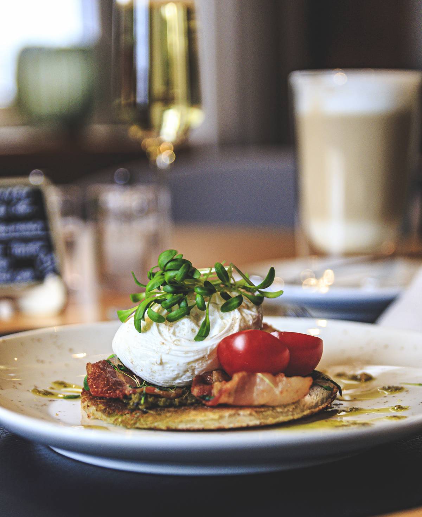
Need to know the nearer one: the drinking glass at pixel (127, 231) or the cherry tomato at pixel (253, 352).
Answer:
The cherry tomato.
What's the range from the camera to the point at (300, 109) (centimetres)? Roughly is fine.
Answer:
95 cm.
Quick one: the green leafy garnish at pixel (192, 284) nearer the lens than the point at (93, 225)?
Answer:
Yes.
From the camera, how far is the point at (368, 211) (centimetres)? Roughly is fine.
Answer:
93 cm.
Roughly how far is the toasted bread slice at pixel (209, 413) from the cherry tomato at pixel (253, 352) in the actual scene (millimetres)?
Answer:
39 mm.
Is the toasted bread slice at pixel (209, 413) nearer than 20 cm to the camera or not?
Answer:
No.
